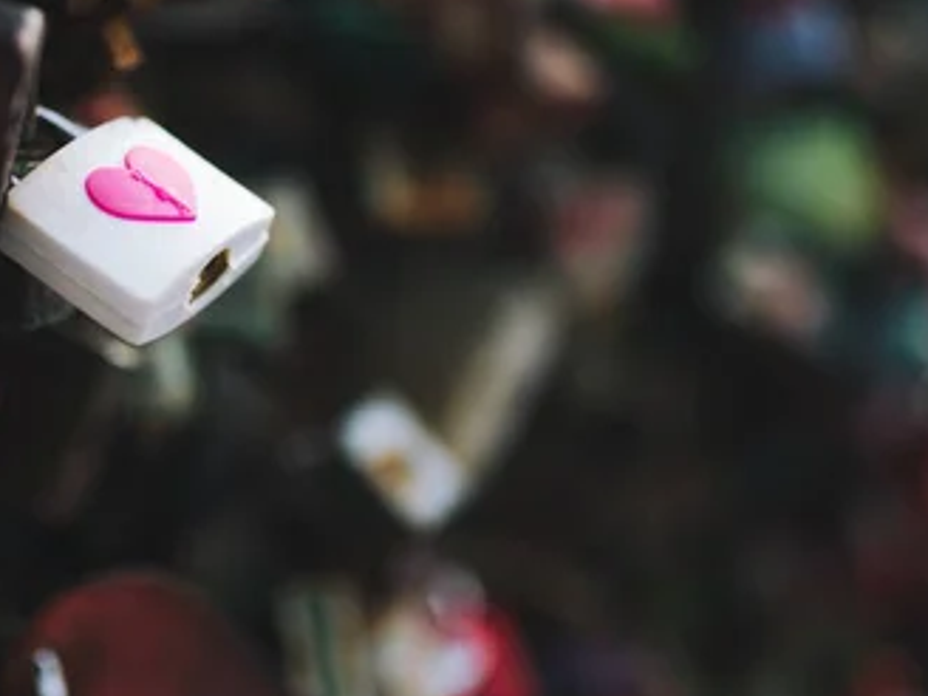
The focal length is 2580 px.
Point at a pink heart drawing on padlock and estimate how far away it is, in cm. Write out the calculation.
Location: (145, 188)
Endpoints: (83, 185), (193, 193)
Size in pixels = √((193 - 83)² + (193 - 185)²) = 110 px
Real size ≈ 1.9 cm
Distance from the camera = focal length × real size / size in pixels = 2580 × 1.9 / 110 = 44.6 cm
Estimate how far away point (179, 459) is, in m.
0.677
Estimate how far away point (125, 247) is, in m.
0.429
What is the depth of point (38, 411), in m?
0.514
